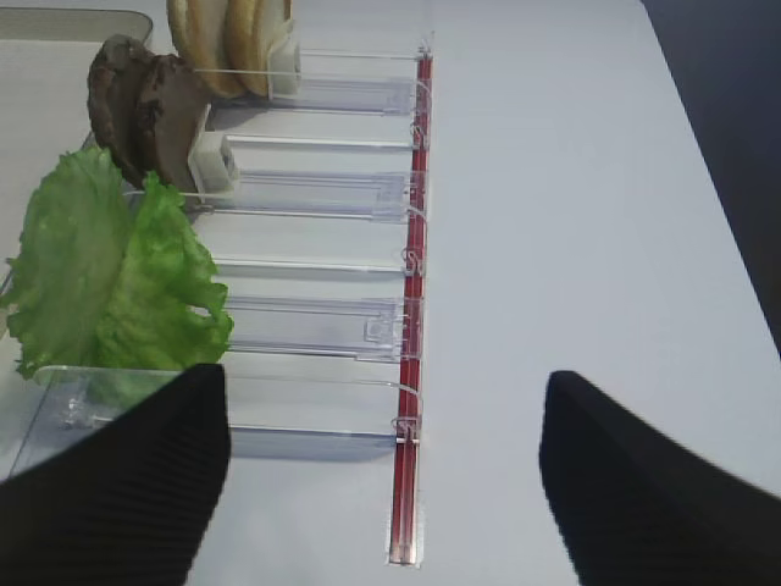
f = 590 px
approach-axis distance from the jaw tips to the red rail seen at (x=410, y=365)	18.0 cm.
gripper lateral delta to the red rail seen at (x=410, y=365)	Right by 1.1 cm.
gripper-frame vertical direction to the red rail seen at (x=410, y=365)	Down.
